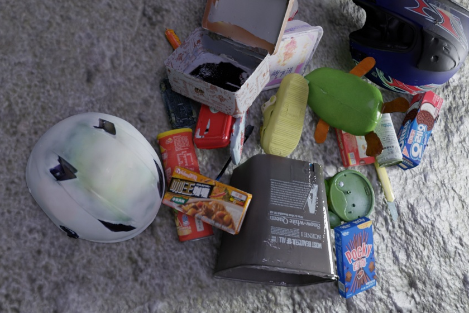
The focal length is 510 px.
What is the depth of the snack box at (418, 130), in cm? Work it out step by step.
Edge pixels: (431, 91), (400, 168)
True size across the view ≈ 20.4 cm
Apparent size = sqrt((431 - 400)^2 + (168 - 91)^2) = 83 px
Distance = focal length * true size / apparent size = 510 * 20.4 / 83 = 125.3 cm
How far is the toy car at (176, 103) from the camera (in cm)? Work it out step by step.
Edge pixels: (166, 78), (181, 128)
True size across the view ≈ 10.8 cm
Apparent size = sqrt((181 - 166)^2 + (128 - 78)^2) = 52 px
Distance = focal length * true size / apparent size = 510 * 10.8 / 52 = 105.9 cm
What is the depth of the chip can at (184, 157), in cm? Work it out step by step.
Edge pixels: (173, 129), (196, 239)
True size across the view ≈ 22.0 cm
Apparent size = sqrt((196 - 173)^2 + (239 - 129)^2) = 112 px
Distance = focal length * true size / apparent size = 510 * 22.0 / 112 = 100.2 cm
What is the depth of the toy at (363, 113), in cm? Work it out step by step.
Edge pixels: (307, 104), (409, 104)
True size across the view ≈ 22.7 cm
Apparent size = 409 - 307 = 102 px
Distance = focal length * true size / apparent size = 510 * 22.7 / 102 = 113.5 cm
